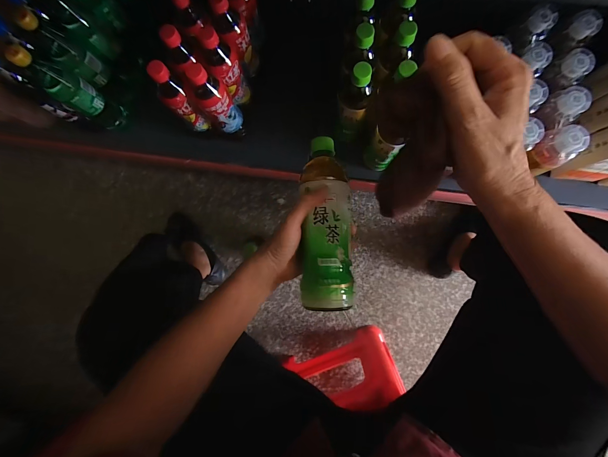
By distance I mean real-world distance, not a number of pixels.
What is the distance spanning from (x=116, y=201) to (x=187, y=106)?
22.14 inches

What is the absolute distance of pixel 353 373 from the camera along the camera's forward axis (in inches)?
29.30

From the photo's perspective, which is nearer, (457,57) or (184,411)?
(457,57)

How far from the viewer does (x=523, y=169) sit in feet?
0.65

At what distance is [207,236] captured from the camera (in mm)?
840

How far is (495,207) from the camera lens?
214 millimetres

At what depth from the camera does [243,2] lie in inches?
21.85

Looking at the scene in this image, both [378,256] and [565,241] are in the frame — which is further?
[378,256]

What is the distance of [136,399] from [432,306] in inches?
28.03

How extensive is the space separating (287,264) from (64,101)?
2.307 feet

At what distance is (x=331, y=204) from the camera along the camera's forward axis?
12.46 inches

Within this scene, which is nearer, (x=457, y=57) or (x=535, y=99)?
(x=457, y=57)

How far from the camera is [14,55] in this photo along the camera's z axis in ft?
1.67

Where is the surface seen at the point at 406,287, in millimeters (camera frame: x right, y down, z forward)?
(287, 164, 759)

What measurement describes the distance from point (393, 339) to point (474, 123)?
27.10 inches

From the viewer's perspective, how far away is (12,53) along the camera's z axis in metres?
0.51

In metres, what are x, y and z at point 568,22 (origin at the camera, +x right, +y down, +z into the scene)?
(0.462, -0.360, 0.476)

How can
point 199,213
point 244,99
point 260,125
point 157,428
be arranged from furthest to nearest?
point 199,213, point 260,125, point 244,99, point 157,428

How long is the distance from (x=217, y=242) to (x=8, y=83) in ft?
1.86

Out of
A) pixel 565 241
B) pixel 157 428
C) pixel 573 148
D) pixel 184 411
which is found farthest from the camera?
pixel 573 148

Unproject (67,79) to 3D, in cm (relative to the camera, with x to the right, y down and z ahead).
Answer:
(-50.8, -31.9, 58.4)

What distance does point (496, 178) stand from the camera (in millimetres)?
200

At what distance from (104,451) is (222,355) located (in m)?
0.12
